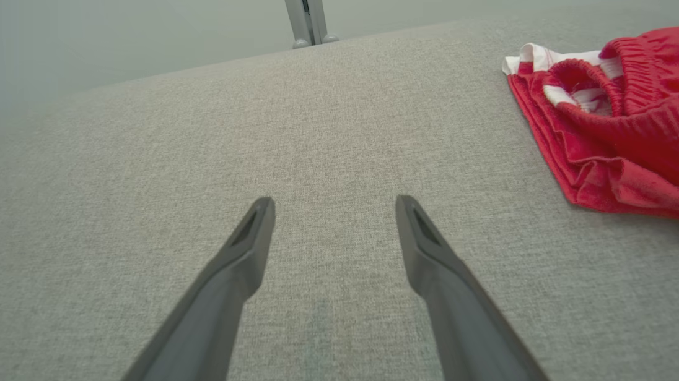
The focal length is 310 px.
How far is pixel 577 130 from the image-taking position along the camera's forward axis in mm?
178

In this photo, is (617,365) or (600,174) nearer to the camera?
(617,365)

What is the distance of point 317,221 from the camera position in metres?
0.176

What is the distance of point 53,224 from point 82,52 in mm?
734

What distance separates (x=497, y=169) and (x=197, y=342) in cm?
17.9

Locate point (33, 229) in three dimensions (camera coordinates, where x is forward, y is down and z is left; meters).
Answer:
(0.205, 0.029, 0.223)

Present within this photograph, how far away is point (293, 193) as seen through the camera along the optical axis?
19.2cm

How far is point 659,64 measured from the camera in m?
0.177

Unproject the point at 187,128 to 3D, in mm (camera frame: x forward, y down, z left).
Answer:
(258, -54, 132)

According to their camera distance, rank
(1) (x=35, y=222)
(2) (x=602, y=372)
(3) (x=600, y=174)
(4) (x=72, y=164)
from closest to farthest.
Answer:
(2) (x=602, y=372) < (3) (x=600, y=174) < (1) (x=35, y=222) < (4) (x=72, y=164)

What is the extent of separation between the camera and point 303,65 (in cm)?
31.8

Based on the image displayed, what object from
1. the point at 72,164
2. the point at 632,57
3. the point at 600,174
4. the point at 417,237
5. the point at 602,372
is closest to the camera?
the point at 417,237

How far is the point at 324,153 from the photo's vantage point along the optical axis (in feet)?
0.695

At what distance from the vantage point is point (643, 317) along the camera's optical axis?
129 mm

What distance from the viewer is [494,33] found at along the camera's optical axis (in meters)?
0.310

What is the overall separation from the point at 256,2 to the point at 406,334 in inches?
28.28

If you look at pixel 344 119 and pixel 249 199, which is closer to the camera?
pixel 249 199

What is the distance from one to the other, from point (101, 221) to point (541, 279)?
0.262 meters

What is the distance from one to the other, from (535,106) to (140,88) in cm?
40.0

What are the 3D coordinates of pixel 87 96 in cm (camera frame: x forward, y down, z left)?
(36.3, -12.1, 32.3)

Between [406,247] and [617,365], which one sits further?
[617,365]

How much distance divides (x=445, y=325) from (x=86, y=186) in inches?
10.74

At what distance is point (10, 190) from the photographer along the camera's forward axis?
241mm
